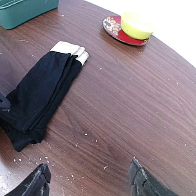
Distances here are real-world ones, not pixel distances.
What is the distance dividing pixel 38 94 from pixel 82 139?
112 mm

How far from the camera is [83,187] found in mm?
189

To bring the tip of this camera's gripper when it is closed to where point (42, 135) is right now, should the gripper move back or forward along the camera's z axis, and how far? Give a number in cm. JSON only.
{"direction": "forward", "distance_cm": 11.7}

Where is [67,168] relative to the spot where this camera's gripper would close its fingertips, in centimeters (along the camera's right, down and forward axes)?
(-4.3, 5.9, 10.6)

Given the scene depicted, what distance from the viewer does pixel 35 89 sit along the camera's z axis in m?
0.241

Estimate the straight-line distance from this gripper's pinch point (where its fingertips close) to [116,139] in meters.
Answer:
0.154

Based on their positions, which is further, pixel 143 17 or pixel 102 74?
pixel 143 17

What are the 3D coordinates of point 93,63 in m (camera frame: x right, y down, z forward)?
(-0.010, -0.080, 0.313)

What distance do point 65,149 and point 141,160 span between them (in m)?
0.137

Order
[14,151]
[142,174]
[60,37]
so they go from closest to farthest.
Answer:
[142,174] → [14,151] → [60,37]

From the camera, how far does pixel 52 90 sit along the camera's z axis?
0.245m

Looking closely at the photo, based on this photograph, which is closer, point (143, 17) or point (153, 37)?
point (143, 17)

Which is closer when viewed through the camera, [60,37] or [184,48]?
[60,37]

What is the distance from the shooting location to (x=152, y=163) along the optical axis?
0.231 m

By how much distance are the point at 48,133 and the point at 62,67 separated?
0.425ft

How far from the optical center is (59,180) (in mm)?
186

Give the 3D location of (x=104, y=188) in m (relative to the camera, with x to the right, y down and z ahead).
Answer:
(0.013, 0.148, 0.195)

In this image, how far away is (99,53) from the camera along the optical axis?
33.3cm

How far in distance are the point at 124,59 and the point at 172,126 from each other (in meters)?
0.203

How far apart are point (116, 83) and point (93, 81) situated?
2.09 inches

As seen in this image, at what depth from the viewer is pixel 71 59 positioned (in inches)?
11.00

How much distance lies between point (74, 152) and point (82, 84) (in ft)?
0.438

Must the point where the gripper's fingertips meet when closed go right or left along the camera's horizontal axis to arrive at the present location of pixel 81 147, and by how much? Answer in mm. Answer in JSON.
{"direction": "left", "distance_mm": 21}

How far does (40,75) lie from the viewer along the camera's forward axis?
0.833 ft

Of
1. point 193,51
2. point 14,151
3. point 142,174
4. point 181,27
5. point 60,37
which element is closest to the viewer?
point 142,174

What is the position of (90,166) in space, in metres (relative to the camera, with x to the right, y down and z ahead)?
(-0.012, 0.112, 0.208)

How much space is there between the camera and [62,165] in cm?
19.9
